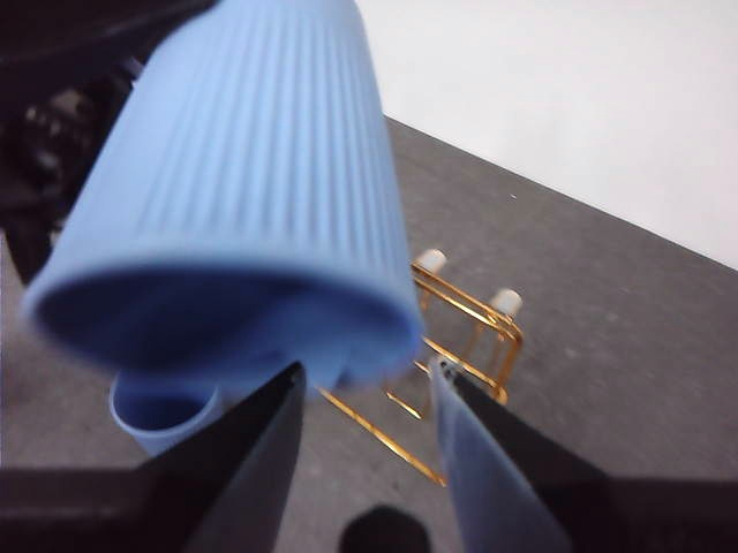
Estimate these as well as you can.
Prompt: If I'm looking through this camera, how far away is the standing cup at column 163, row 408?
Response: 468 millimetres

Prompt: Where along the depth axis is the spot at pixel column 595, row 434, counting from the camera?
Response: 523 millimetres

Prompt: distance the standing cup at column 163, row 408 and the rack at column 461, row 334
Response: 323 millimetres

